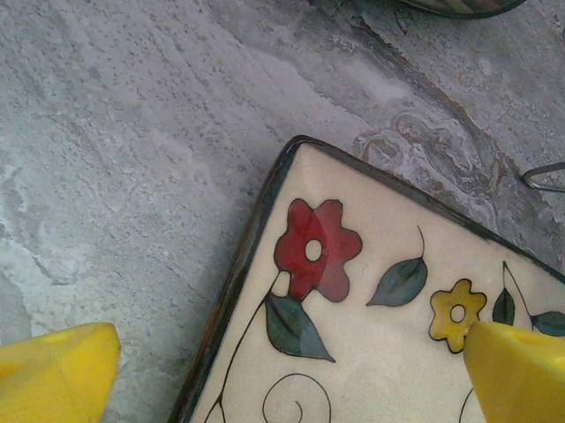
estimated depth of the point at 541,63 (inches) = 8.7
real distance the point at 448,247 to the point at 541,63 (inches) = 6.3
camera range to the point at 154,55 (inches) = 5.2
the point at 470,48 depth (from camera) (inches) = 7.8
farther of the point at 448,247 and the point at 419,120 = point at 419,120
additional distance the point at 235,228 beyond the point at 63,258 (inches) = 0.9
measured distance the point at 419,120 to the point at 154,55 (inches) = 5.1
